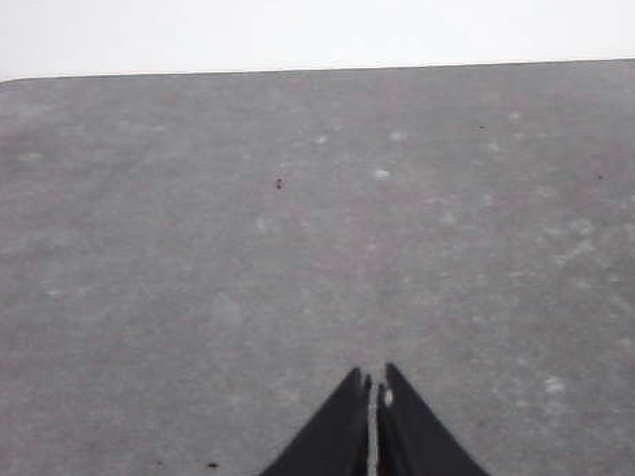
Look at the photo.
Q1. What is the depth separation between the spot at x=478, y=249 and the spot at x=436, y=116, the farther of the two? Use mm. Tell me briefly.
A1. The spot at x=436, y=116 sits 194mm further back.

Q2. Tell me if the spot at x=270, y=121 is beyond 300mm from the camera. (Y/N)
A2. Y

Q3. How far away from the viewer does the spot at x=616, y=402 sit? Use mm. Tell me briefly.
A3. Its depth is about 268mm.

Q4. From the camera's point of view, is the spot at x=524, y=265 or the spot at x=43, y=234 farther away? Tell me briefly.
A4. The spot at x=43, y=234 is more distant.

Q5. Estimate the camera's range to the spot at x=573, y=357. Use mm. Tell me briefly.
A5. I'd estimate 294mm.

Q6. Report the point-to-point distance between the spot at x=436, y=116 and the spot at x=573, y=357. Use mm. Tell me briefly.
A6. 327mm

